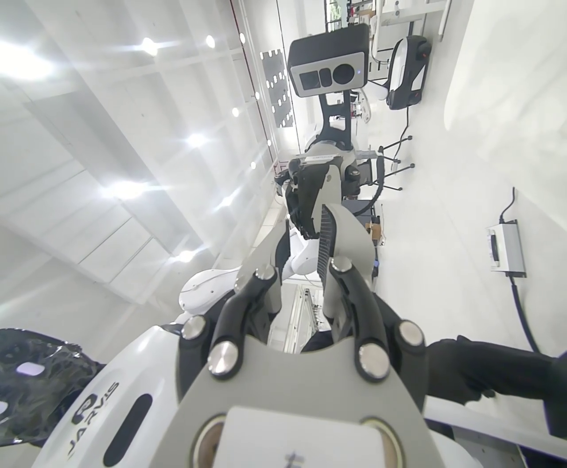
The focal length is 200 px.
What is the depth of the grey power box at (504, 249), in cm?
96.0
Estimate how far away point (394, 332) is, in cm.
6.8
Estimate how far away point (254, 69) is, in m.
5.883
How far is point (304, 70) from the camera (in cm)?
16.3
